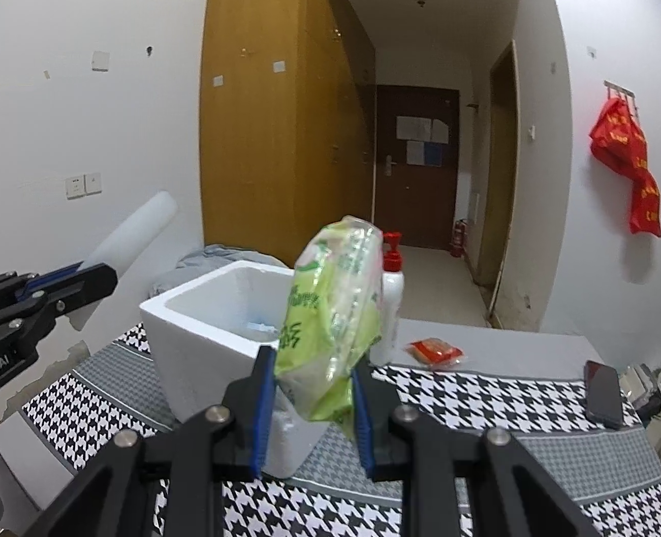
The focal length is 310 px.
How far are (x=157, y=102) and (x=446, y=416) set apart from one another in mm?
1613

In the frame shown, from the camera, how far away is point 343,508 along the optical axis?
23.5cm

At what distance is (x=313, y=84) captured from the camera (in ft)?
4.96

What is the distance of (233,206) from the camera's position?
161.3 centimetres

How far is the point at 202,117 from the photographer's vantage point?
4.872 ft

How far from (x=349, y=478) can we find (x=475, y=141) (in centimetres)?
369.5

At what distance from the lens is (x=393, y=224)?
395.9cm

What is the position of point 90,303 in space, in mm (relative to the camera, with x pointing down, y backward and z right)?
(18, -129, -127)

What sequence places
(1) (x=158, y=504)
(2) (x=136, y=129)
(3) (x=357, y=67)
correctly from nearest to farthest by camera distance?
1. (1) (x=158, y=504)
2. (2) (x=136, y=129)
3. (3) (x=357, y=67)

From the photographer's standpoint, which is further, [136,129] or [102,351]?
[136,129]

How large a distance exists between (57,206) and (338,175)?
72.24 inches

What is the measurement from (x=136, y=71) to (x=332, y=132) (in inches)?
51.29

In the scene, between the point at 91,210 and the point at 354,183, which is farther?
the point at 354,183

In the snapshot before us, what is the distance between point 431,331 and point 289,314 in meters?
0.50

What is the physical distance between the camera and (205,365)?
9.59 inches

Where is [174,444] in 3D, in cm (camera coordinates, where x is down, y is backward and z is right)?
(4.7, -6.5, -4.1)

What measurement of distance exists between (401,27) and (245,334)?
3532 millimetres

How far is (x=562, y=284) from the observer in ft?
3.75

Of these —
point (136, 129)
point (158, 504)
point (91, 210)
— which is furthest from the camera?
point (136, 129)

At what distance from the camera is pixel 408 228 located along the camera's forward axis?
3.92m

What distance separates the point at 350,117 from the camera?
2.37 metres

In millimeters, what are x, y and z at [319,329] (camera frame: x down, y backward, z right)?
(22, -109, -4)

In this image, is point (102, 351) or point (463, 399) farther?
point (102, 351)
